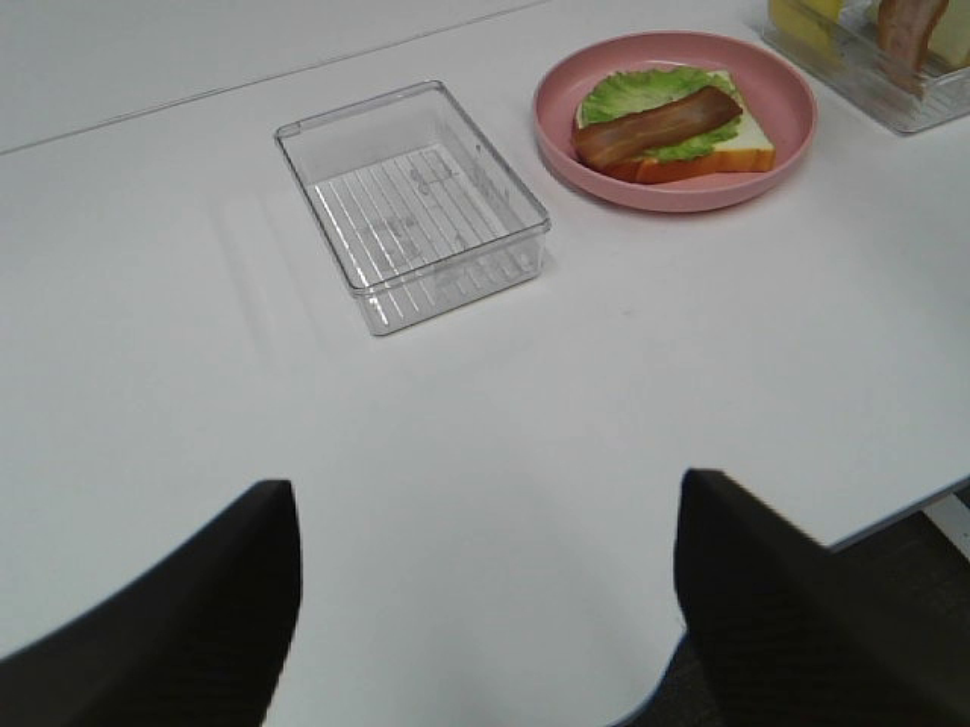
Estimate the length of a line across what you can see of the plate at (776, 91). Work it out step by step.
True size ≈ 20.5 cm
Edges: (534, 121), (816, 121)
Apparent size = 816 − 534 = 282 px
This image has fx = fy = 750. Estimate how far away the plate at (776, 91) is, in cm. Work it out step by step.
Depth = focal length × true size ÷ apparent size = 750 × 20.5 ÷ 282 = 54.5 cm
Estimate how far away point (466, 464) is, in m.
0.411
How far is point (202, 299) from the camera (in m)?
0.508
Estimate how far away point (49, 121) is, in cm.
66.0
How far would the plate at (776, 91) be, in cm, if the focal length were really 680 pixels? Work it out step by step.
Depth = focal length × true size ÷ apparent size = 680 × 20.5 ÷ 282 = 49.4 cm
